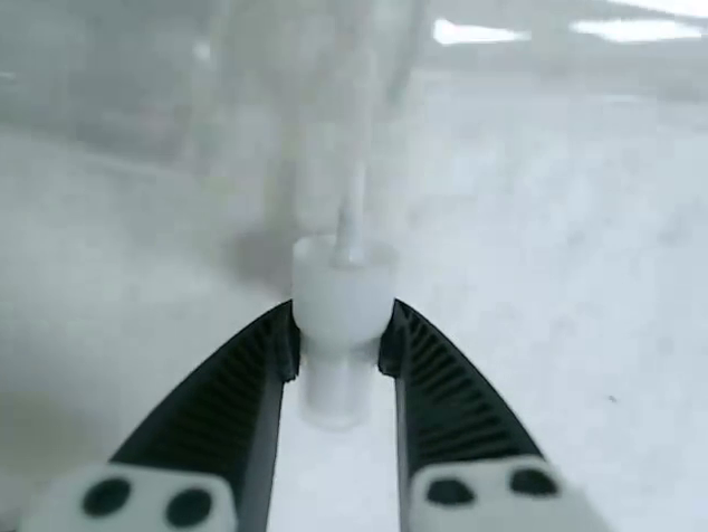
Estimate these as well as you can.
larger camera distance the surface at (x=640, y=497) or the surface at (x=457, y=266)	The surface at (x=640, y=497).
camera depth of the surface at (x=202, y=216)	15 cm.
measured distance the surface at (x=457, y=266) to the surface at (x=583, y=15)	7 cm.
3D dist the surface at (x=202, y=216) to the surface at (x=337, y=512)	11 cm.
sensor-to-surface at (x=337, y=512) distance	17 cm.
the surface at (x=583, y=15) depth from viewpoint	13 cm.
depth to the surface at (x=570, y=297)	16 cm.
